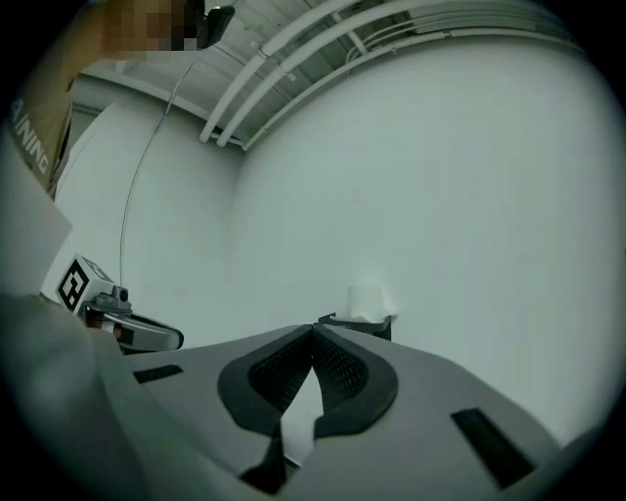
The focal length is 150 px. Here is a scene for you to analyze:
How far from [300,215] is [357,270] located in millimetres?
352

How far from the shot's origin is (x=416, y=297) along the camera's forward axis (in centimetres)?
32.3

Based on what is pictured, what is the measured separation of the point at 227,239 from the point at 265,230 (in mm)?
575

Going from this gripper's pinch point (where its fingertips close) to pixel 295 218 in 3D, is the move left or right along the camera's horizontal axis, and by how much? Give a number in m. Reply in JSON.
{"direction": "left", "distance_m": 0.075}

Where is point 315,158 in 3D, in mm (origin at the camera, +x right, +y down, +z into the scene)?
(7, -451, 664)

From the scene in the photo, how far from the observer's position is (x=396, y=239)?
1.258 ft

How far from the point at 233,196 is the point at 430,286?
1543mm

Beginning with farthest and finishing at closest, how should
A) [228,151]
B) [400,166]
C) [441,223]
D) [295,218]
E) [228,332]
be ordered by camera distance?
[228,151] > [228,332] > [295,218] > [400,166] > [441,223]

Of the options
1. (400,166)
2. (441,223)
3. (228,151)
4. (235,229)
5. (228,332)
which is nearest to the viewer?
(441,223)

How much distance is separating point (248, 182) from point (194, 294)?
0.950 meters

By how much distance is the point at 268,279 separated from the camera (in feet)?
2.276

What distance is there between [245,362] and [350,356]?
0.175ft

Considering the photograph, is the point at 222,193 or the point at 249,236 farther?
the point at 222,193

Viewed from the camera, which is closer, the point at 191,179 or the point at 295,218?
the point at 295,218

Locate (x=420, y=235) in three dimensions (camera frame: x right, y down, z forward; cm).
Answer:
(28.4, -3.7, 34.5)

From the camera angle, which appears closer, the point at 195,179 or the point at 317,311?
the point at 317,311

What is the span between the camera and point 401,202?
39.1 cm

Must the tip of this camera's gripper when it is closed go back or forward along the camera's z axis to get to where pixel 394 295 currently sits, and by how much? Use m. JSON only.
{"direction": "forward", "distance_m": 0.253}

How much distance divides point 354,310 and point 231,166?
169.0 cm

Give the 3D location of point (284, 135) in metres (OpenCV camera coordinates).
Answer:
(-0.227, -0.863, 0.950)

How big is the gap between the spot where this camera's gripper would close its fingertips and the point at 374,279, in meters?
0.348

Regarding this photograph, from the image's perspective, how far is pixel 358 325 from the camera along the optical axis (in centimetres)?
31.7

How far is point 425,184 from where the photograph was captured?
34.9 centimetres

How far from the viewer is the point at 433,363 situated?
4.6 cm

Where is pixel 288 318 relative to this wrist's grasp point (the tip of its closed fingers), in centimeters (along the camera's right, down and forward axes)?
(-10.0, 23.3, 46.5)

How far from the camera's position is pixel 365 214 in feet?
1.500

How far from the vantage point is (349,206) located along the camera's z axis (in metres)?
0.500
